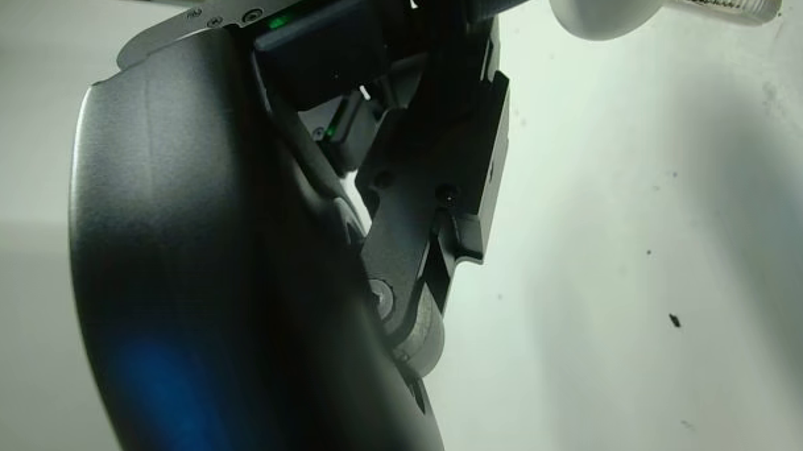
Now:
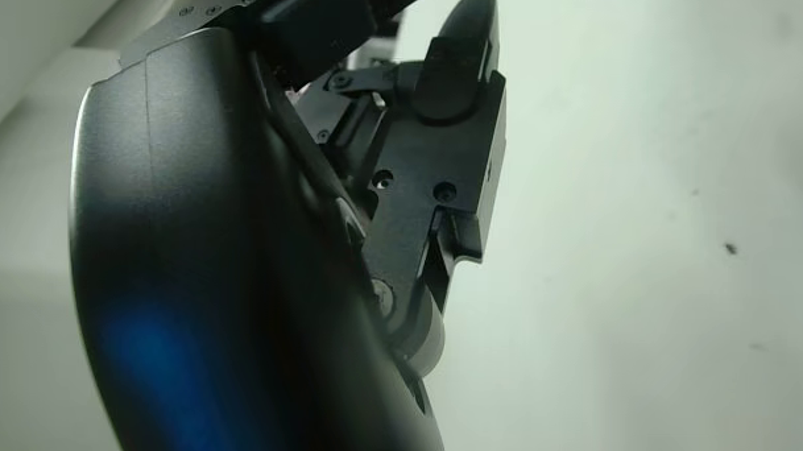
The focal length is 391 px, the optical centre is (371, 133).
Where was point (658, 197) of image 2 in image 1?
[535, 263]
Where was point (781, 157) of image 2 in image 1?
[641, 259]
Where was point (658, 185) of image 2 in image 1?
[535, 251]
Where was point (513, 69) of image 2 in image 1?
hidden
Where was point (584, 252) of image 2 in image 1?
[475, 297]
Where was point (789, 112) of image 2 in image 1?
[650, 215]
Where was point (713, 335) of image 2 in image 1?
[579, 414]
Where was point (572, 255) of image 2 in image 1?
[465, 297]
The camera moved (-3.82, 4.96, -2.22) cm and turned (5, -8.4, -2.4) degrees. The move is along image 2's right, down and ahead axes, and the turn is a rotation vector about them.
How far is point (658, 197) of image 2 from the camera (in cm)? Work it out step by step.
Same point in image 1: (535, 263)
Lens distortion: small
Corrected for the turn = (535, 263) rotated by (-5, 8.4, 2.4) degrees = (608, 323)
Parallax in y = 323 − 197 = 126 px
Pixels from centre = 323 − 133 = 190 px
Depth = (focal length × move down − pixels from centre × move ahead) ÷ parallax = (391 × 4.96 − 190 × (-2.22)) ÷ 126 = (1939.36 − (-421.8)) ÷ 126 = 2361.16 ÷ 126 = 18.7 cm
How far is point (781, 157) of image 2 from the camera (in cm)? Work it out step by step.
Same point in image 1: (641, 259)
Lens distortion: too large to triangulate
Estimated depth ≈ 13.6 cm
